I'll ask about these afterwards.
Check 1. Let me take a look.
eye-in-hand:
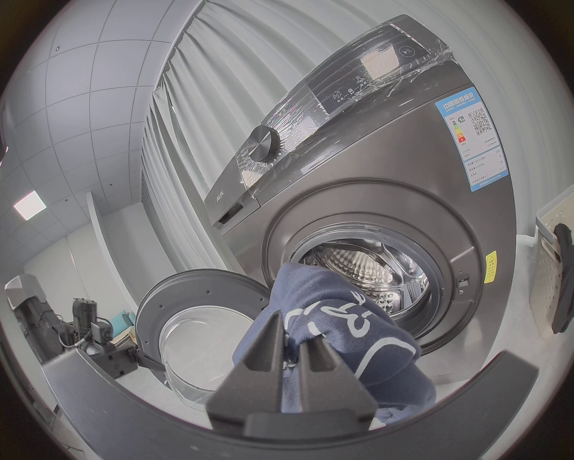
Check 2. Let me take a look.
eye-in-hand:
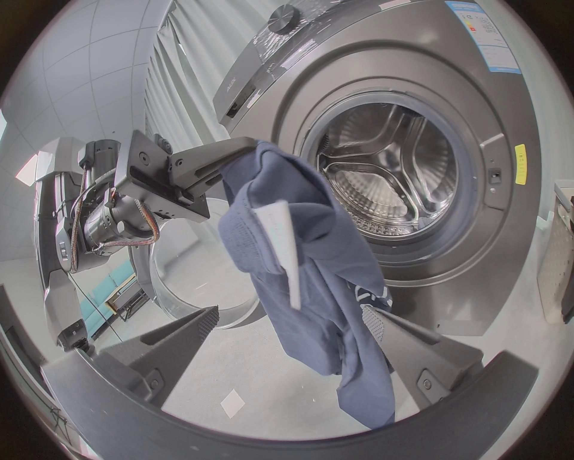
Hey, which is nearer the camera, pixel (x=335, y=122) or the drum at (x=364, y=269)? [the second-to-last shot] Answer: Going with pixel (x=335, y=122).
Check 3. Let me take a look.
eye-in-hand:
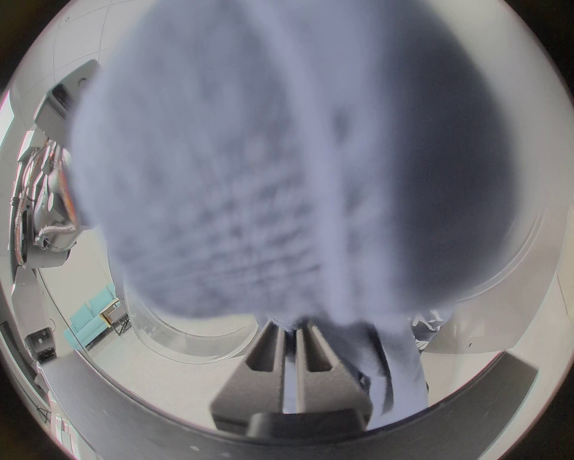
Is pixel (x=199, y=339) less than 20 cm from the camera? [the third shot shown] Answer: No.
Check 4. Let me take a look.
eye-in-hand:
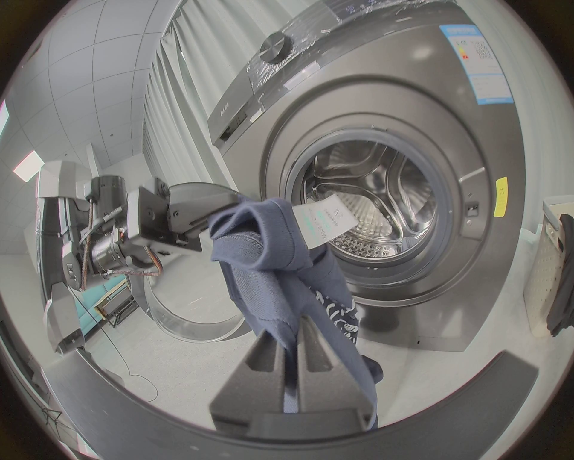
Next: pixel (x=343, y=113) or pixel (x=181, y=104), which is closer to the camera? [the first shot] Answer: The closer one is pixel (x=343, y=113).
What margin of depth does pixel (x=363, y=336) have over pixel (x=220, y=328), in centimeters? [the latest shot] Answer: 8.2 cm, approximately.
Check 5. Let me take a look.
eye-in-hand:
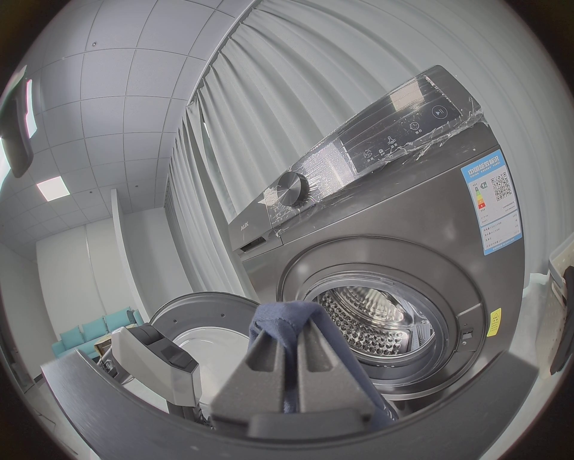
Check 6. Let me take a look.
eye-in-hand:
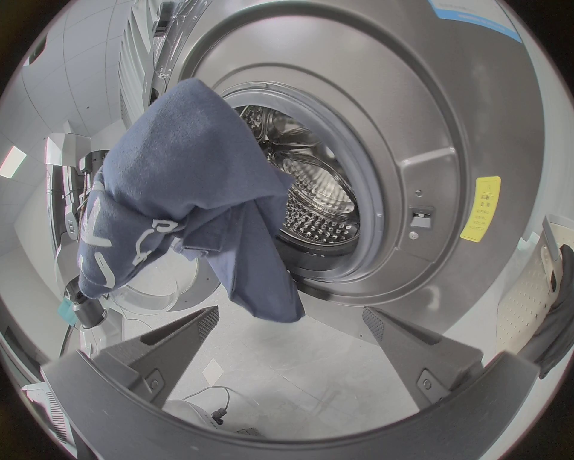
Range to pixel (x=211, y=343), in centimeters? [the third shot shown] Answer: Somewhere near 27.3 cm.
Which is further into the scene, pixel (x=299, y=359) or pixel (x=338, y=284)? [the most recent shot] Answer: Pixel (x=299, y=359), it's more distant.
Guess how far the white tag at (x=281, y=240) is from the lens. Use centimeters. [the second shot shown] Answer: Maybe 7.1 cm.
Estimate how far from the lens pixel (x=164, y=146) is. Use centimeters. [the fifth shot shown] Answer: Somewhere near 204.3 cm.
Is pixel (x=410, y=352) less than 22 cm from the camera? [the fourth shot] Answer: No.
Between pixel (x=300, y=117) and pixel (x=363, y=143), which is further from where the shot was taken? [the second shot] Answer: It would be pixel (x=363, y=143).
